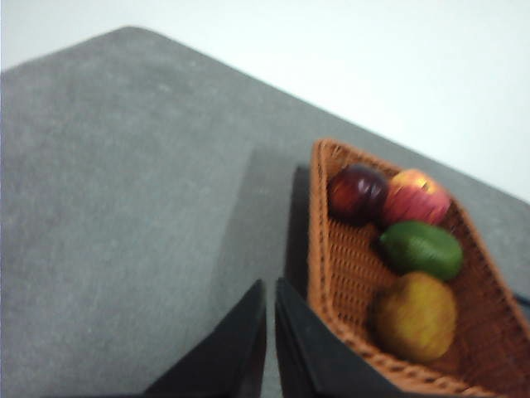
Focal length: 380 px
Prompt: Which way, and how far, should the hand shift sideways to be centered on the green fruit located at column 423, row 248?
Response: Right 14.1 cm

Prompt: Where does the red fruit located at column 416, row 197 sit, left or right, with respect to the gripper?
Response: Right

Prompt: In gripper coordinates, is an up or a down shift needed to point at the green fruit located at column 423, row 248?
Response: Down

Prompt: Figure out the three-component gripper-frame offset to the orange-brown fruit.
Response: Right 10.4 cm; down 10.5 cm; forward 12.3 cm

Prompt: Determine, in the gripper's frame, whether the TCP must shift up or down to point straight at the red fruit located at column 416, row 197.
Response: Down

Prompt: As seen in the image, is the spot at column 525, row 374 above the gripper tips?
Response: No

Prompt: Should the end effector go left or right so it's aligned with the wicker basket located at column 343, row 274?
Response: Right

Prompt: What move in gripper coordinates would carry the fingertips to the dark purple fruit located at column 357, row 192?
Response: Right 8.5 cm; down 5.4 cm; forward 25.0 cm

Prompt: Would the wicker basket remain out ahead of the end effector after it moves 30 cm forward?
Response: No

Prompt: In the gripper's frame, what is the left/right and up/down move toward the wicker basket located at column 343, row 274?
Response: Right 6.5 cm; down 11.3 cm

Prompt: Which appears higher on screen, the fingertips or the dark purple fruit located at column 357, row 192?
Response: The dark purple fruit located at column 357, row 192

